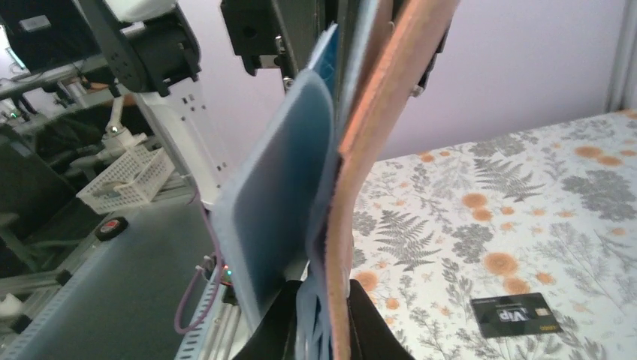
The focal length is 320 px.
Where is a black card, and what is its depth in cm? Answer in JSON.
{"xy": [517, 315], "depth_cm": 38.8}
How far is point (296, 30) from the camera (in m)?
0.107
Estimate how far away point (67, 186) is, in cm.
209.7
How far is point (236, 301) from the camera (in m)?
0.524
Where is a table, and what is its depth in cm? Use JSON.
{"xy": [541, 188], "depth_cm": 54.6}
